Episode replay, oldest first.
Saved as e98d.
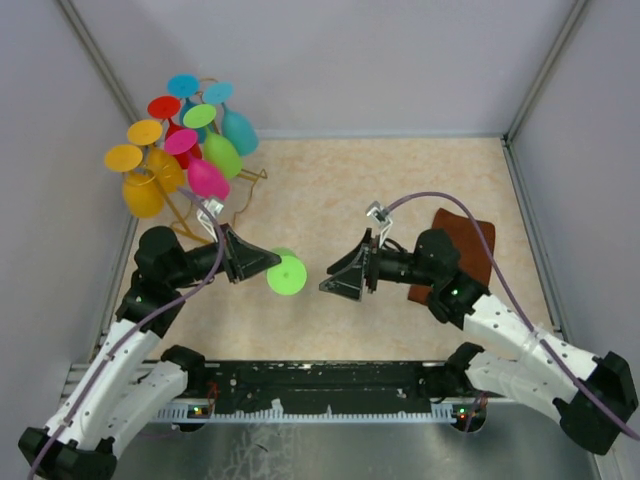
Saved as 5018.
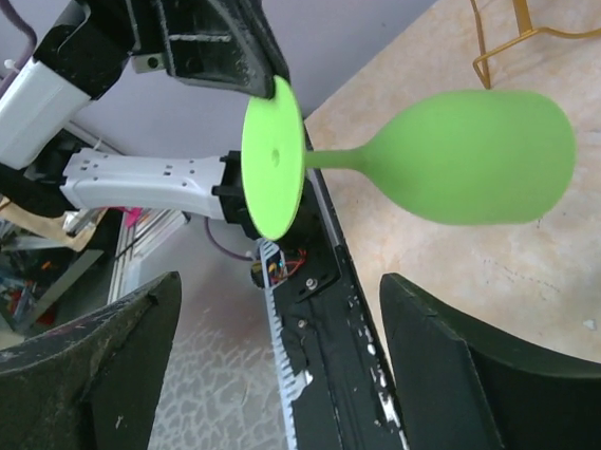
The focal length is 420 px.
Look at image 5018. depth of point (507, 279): 0.362 m.
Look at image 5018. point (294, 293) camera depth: 0.521 m.
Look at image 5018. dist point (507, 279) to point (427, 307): 0.294 m.
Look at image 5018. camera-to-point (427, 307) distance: 0.109 m.
